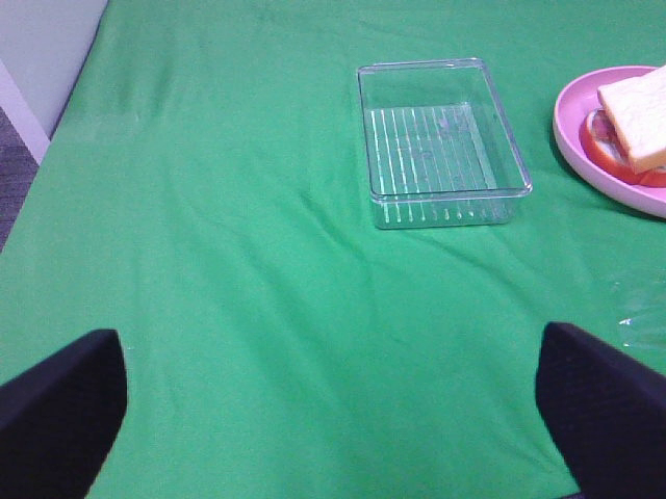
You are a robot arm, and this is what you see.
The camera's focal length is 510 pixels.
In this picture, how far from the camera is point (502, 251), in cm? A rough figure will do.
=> 44cm
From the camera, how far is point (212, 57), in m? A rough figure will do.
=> 0.64m
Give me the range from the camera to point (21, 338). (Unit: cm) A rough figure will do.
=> 40cm
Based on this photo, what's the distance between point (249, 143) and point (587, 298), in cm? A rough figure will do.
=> 35cm
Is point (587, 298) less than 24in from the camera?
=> yes
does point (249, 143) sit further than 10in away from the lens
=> yes
